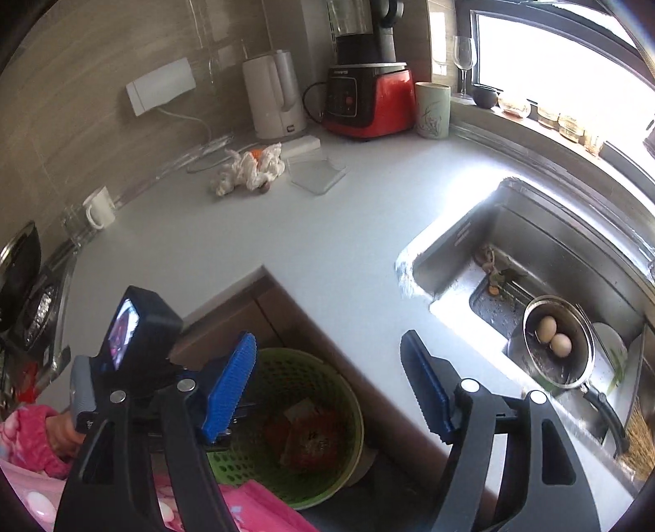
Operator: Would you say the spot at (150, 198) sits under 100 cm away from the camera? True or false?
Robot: True
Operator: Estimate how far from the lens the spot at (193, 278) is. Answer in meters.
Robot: 0.309 m
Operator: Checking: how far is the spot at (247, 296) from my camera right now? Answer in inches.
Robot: 12.6 in
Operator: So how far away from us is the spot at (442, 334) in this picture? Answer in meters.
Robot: 0.216 m
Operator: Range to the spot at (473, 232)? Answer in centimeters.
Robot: 41.4 cm
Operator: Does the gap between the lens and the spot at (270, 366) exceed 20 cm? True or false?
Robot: True
